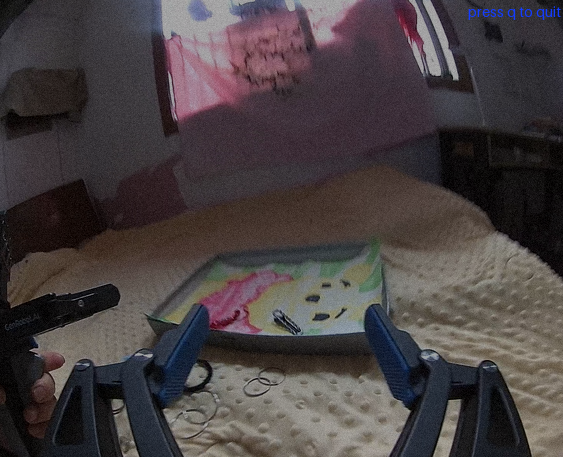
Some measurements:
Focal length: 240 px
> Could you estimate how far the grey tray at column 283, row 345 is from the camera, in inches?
9.2
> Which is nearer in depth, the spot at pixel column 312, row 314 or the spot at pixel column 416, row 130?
spot at pixel column 312, row 314
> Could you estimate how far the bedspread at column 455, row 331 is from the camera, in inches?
7.5
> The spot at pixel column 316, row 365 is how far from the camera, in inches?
8.5
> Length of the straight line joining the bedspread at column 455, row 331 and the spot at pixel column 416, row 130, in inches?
41.2
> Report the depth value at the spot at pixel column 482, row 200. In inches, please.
27.2
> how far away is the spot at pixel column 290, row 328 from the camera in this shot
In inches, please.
11.1
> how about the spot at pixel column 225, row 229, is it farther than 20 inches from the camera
yes
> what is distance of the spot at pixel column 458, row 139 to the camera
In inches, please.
30.3
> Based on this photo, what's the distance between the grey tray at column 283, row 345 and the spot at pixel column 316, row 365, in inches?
1.7
